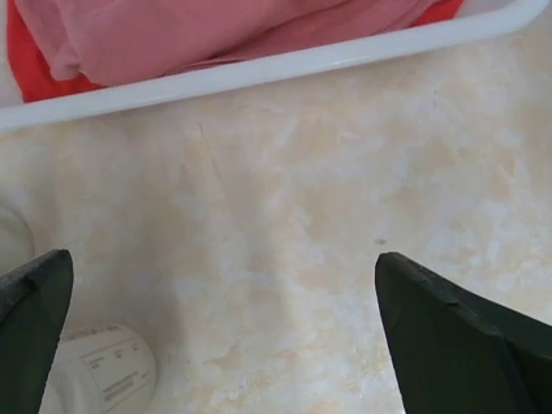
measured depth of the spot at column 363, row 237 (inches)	14.0
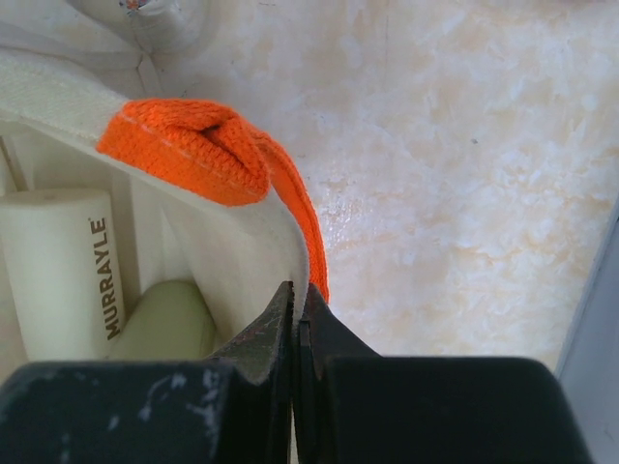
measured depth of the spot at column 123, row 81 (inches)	11.1
